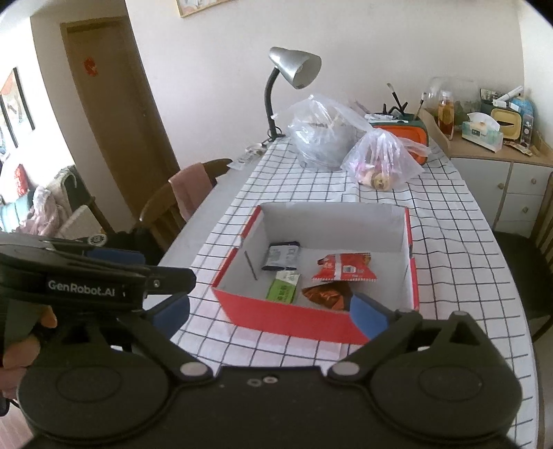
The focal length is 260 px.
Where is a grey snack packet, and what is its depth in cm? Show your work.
Position in the image: (282, 255)
Endpoints: (265, 256), (298, 256)
Size in pixels = 298 - 265 = 33 px
Physical size ≈ 6.3 cm
Depth = focal length · physical size / size in pixels = 260 · 6.3 / 33 = 49.6 cm
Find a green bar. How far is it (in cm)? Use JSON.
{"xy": [283, 286], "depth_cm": 43.1}
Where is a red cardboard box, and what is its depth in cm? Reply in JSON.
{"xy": [286, 316], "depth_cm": 32.3}
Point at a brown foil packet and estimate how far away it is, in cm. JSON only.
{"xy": [327, 294], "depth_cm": 36.1}
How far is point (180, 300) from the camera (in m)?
0.111
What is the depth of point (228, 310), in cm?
37.2
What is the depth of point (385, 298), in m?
0.383
